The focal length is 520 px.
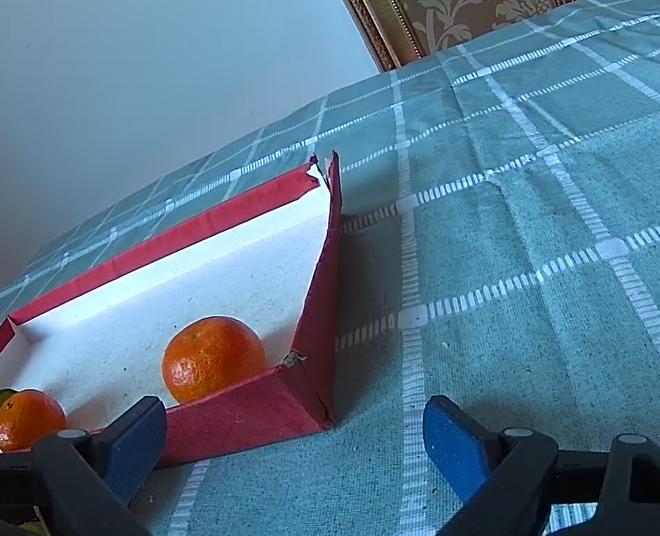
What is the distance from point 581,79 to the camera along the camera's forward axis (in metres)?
0.345

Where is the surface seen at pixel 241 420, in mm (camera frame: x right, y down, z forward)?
(-32, 56, 184)

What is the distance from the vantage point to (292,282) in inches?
11.40

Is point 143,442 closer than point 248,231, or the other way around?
point 143,442

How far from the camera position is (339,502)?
15.6 cm

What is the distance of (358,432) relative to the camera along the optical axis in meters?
0.179

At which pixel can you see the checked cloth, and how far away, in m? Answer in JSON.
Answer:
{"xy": [615, 205], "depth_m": 0.214}

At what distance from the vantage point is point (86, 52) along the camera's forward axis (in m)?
0.811

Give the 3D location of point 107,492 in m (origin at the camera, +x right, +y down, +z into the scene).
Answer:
(-0.033, 0.034, 0.069)

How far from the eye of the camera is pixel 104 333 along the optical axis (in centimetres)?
35.1

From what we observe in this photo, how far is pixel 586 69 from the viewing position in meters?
0.357

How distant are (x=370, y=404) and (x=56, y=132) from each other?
2.991 feet

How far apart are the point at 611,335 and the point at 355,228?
17.9cm

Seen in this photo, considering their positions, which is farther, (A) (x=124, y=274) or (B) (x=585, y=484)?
(A) (x=124, y=274)

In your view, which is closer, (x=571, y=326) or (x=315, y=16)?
(x=571, y=326)

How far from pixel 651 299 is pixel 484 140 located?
197 mm

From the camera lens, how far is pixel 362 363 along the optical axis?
0.682 feet
